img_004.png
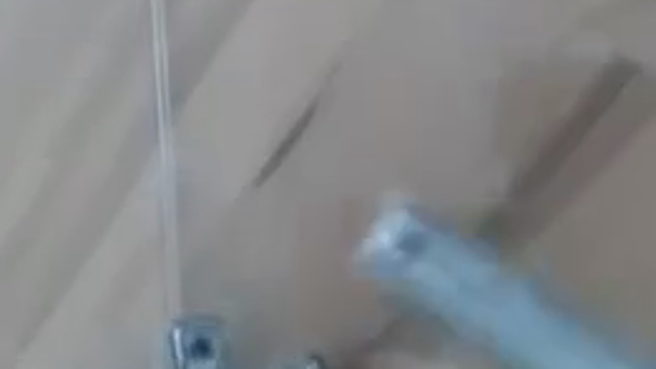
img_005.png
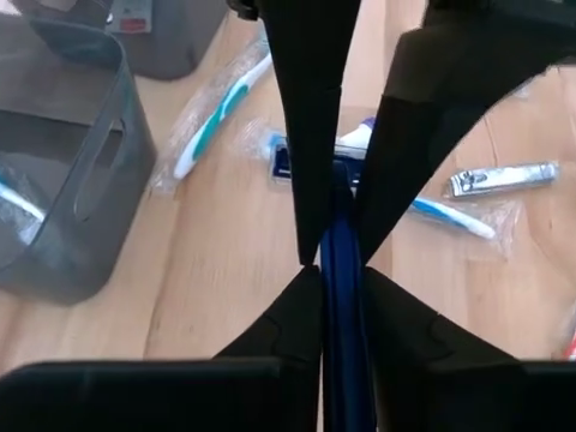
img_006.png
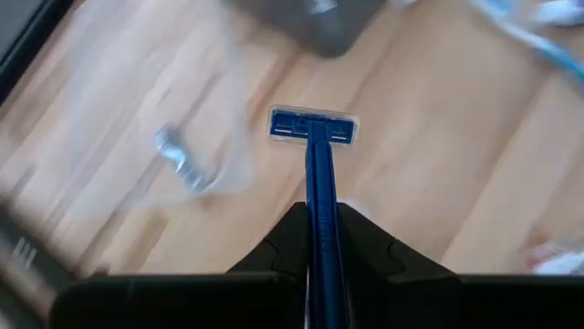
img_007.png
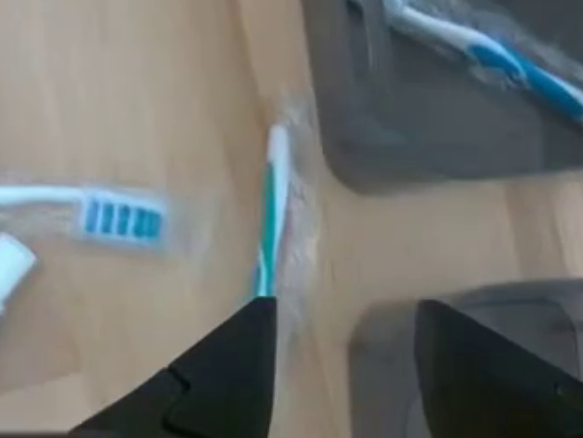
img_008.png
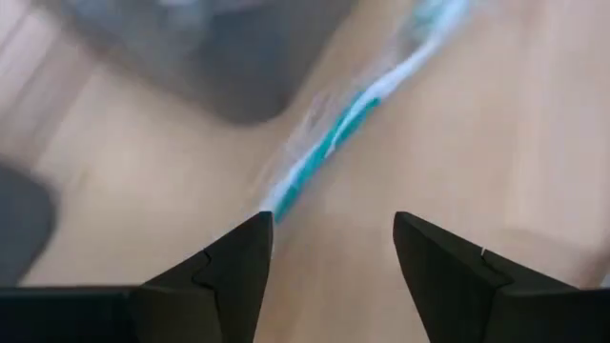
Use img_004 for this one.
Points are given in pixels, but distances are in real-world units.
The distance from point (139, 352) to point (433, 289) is 6 centimeters.
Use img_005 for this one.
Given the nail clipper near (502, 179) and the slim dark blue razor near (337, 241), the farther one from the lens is the nail clipper.
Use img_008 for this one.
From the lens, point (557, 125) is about 14 centimeters away.
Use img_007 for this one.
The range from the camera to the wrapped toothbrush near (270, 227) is 24 centimeters.
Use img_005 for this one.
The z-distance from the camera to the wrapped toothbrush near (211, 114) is 28 centimeters.
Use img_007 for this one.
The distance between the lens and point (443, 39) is 27 centimeters.
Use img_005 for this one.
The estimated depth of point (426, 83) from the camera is 9 centimeters.
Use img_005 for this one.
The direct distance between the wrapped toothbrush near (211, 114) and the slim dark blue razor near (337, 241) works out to 20 centimeters.
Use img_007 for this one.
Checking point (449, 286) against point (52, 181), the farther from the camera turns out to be point (449, 286).
